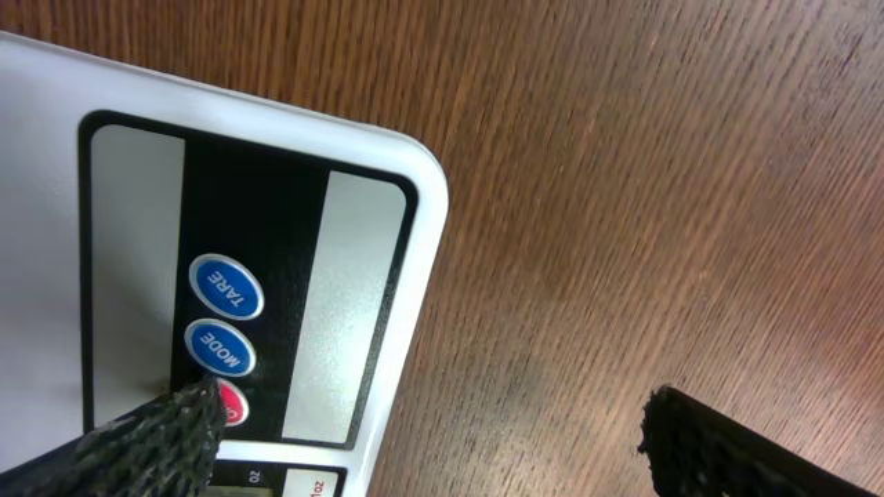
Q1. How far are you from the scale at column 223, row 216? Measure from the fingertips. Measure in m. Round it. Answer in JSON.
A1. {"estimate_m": 0.06}

